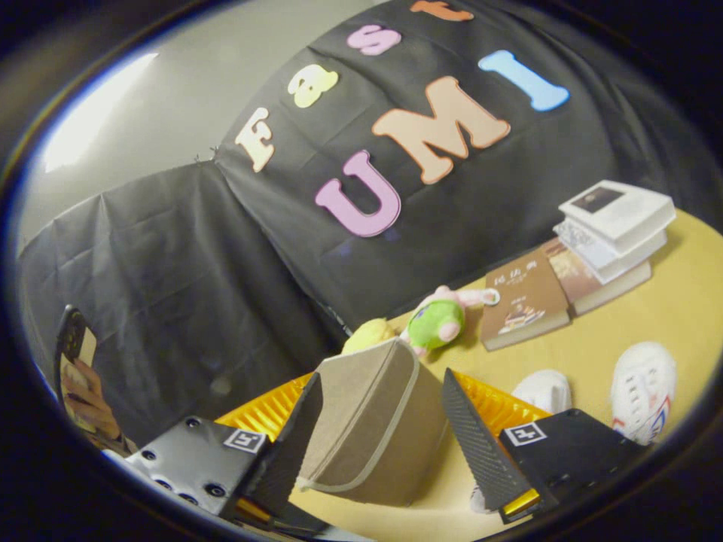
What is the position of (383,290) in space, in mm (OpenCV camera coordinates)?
(90, 90, 1009)

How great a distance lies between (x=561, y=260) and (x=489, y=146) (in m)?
0.456

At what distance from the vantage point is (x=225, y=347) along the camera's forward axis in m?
0.775

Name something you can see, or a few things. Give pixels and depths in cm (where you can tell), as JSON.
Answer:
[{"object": "shoes", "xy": [641, 391]}, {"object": "books", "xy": [610, 226]}, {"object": "wall", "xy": [196, 256], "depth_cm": 88.0}, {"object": "desk", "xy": [678, 309]}, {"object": "plush toy", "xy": [437, 320], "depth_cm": 48.4}, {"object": "storage box", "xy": [370, 421], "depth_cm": 22.8}]

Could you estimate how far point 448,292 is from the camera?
543 mm

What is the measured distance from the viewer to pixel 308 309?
1.102 m

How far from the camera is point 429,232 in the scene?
0.826 meters

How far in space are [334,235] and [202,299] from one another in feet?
2.024

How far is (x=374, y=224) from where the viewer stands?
0.916m

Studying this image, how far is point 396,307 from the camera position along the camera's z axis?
39.87 inches

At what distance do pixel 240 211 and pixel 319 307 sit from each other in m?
0.690

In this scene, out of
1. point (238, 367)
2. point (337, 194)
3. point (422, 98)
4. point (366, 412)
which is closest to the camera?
point (366, 412)

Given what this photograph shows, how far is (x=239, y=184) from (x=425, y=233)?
3.324ft

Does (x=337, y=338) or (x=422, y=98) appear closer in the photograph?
(x=422, y=98)

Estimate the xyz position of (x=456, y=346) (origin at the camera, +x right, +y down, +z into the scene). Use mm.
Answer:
(207, 192, 495)

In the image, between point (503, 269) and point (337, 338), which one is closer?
point (503, 269)

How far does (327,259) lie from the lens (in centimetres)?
107.5

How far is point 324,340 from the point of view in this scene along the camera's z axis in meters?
1.059
